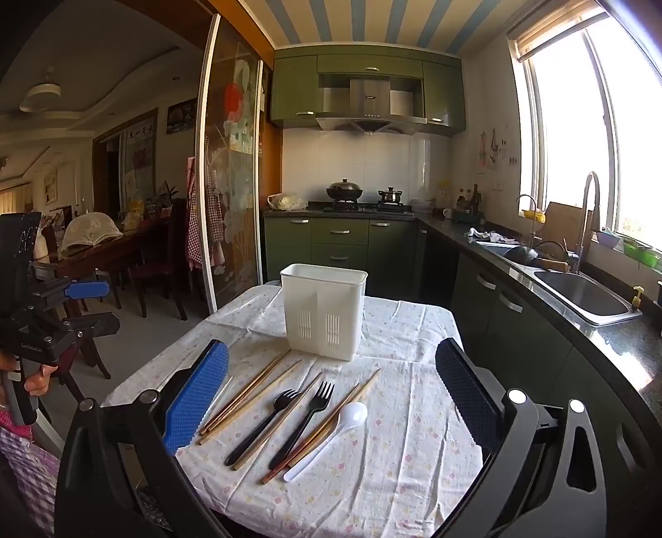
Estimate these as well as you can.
Input: How far off is the surface at 312,219 from whoever took this picture?
A. 2.004 meters B. 3.555 meters
Output: A.
Input: How far off is the surface at 238,423 from whoever took this picture?
A. 0.298 meters B. 0.191 meters C. 0.122 meters
Output: A.
Input: How far off is the surface at 497,354 from whoever took this picture?
A. 1.006 meters B. 0.680 meters
Output: B.
Input: How far off is the surface at 363,274 from whoever took this picture?
A. 1.882 meters B. 0.907 meters C. 0.437 meters D. 3.906 meters
Output: C.
Input: How far off is the surface at 239,246 from whoever took this picture?
A. 1.692 meters B. 0.873 meters
Output: A.
Input: How far off is the surface at 226,445 from whoever took this picture?
A. 0.131 meters B. 0.260 meters
Output: B.
